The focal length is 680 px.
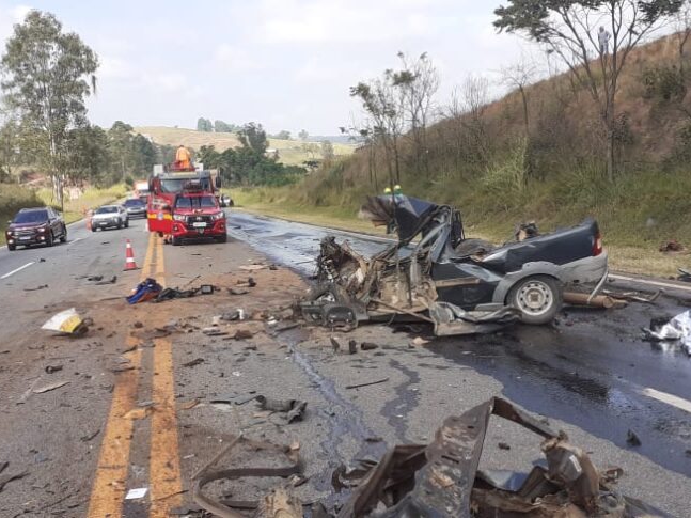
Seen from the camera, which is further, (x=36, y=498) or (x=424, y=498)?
(x=36, y=498)

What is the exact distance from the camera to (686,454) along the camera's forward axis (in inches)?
165

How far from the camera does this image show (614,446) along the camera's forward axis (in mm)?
4326

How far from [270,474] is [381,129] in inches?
1370

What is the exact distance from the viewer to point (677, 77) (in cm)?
2300

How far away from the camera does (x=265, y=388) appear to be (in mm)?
5876

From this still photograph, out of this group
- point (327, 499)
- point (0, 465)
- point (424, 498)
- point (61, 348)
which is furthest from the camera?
point (61, 348)

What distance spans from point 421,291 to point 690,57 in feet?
67.0

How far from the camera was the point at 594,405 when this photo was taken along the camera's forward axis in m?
5.17

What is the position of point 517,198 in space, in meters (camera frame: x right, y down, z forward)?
(5.95, -2.11, 23.73)

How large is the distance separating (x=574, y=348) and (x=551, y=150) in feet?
63.3

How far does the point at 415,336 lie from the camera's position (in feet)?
25.1

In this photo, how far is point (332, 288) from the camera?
28.9 feet

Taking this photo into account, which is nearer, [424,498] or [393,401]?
[424,498]

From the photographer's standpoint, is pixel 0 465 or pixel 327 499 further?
pixel 0 465

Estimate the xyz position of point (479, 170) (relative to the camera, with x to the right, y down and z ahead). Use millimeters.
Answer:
(5417, -3602, 27797)

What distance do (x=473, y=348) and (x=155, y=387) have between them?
10.5 feet

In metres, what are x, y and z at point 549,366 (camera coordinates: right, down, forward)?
(1.87, 0.99, 6.30)

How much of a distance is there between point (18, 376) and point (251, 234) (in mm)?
20330

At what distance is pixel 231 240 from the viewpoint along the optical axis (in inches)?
936

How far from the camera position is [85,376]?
648 centimetres

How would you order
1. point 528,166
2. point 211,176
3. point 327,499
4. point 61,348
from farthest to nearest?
point 211,176 → point 528,166 → point 61,348 → point 327,499

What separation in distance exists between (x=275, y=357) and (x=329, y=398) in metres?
1.65
